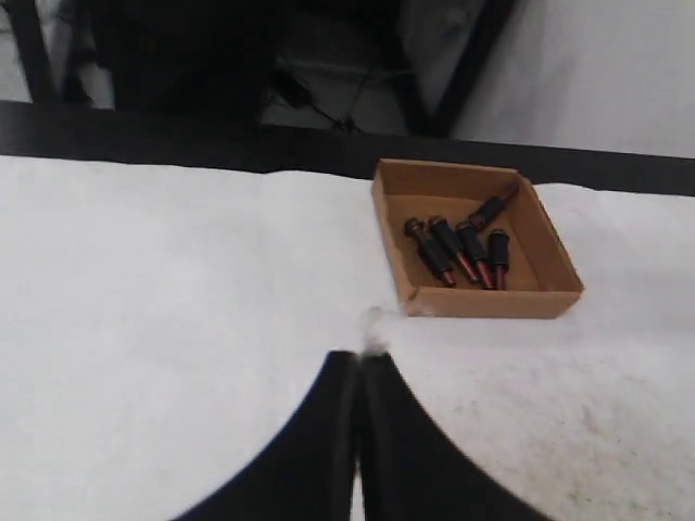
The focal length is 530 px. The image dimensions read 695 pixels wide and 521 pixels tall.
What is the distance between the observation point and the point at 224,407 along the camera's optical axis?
0.365 meters

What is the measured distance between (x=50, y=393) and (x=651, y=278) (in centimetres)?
55.0

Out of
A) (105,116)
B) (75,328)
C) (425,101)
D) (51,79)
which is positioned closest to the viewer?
(75,328)

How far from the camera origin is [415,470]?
71 mm

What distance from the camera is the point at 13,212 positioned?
0.428 m

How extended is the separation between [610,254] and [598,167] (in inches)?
6.27

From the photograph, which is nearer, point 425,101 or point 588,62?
point 588,62

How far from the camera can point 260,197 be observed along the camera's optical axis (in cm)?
50.1

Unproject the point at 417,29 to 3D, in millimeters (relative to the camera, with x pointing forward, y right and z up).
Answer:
(1913, 246, 736)

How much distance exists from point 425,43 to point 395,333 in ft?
5.323

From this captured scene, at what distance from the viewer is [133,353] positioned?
1.229 feet

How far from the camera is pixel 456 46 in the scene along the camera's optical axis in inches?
64.59

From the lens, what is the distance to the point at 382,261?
48.6cm

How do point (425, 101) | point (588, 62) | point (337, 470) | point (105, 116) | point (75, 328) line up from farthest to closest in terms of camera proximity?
point (425, 101)
point (588, 62)
point (105, 116)
point (75, 328)
point (337, 470)

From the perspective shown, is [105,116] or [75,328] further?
[105,116]

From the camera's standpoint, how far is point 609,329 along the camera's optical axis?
499 mm

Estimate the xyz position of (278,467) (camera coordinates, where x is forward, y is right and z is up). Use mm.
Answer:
(72, -9, -31)

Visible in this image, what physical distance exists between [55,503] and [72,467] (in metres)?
0.020

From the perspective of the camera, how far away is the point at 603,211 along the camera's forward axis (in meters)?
0.618

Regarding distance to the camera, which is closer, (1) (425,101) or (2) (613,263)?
(2) (613,263)

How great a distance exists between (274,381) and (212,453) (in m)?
0.063

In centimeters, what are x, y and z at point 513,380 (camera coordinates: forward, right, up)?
(43.6, 13.3, -11.6)
